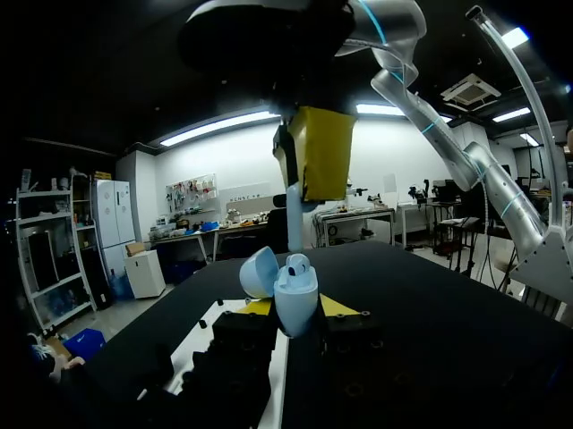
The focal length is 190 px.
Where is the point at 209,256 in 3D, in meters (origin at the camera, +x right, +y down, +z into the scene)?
(-1.434, 0.505, 2.722)

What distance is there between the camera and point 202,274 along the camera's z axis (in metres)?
0.55

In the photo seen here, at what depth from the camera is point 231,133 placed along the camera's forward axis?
3.01 metres

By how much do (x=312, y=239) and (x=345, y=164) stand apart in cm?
301.4

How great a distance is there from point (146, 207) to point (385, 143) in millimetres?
4670

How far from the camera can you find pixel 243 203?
303.0cm

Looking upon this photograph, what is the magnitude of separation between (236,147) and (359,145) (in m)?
2.17

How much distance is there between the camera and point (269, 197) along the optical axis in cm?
302.5

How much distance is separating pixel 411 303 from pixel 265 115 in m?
3.04

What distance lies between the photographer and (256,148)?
9.919 ft

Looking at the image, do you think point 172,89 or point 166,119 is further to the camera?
point 166,119

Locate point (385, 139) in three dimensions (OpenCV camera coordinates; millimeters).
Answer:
(1594, -1588, 2999)

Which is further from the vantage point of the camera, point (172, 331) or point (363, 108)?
point (363, 108)

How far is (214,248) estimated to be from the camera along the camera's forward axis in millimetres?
2602

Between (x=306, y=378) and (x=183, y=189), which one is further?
(x=183, y=189)

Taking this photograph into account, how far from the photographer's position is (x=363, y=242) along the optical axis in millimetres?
720

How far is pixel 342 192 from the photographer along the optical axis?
3.15 inches

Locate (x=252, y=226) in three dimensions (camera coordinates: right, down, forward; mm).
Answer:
(-634, 20, 2513)

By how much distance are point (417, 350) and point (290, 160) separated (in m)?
0.24

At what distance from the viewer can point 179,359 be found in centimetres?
16.0

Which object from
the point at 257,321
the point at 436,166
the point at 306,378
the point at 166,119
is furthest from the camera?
the point at 436,166

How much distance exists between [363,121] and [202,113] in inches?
113.46

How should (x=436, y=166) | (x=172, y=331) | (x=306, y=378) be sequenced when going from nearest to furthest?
(x=306, y=378)
(x=172, y=331)
(x=436, y=166)
